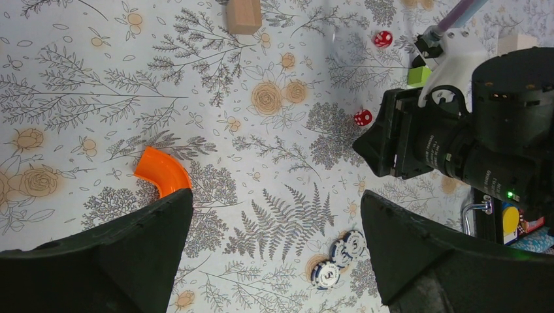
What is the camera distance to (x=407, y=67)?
1.416ft

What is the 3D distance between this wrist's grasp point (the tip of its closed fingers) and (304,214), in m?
0.231

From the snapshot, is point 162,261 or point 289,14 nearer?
point 162,261

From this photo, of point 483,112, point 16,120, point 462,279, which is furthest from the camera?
point 16,120

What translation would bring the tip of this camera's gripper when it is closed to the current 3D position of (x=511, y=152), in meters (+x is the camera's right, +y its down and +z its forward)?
(0.171, -0.024, 0.052)

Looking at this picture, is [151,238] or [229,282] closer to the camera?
[151,238]

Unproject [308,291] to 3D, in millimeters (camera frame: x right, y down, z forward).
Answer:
(41, 181, 382)

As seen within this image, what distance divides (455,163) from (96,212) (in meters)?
0.343

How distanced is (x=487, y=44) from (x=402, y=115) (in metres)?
0.381

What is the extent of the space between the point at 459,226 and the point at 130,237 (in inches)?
22.78

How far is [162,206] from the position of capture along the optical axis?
0.374ft

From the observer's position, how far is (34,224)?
0.253 m

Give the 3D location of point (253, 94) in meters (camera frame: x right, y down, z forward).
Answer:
(-0.030, -0.077, 0.331)

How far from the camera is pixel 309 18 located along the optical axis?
0.356 metres

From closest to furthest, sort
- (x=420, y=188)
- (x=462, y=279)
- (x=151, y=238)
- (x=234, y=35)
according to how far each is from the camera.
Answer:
(x=462, y=279) < (x=151, y=238) < (x=234, y=35) < (x=420, y=188)

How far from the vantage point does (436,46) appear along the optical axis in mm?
258

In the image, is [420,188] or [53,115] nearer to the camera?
[53,115]

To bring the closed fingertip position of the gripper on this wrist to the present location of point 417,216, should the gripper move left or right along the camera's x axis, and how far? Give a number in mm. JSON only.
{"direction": "right", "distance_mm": 55}

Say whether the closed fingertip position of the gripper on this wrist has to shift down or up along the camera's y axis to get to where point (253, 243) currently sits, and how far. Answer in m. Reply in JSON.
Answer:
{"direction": "down", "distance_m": 0.084}

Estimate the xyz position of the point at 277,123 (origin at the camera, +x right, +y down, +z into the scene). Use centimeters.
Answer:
(-0.1, -4.4, 34.7)

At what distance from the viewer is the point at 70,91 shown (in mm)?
258

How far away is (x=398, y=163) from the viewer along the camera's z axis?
30.5cm

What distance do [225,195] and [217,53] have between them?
0.161 meters

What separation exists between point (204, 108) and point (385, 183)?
0.947 ft

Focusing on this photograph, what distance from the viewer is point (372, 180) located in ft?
1.366

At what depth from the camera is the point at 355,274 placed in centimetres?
41.5

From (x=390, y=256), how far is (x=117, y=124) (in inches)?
10.72
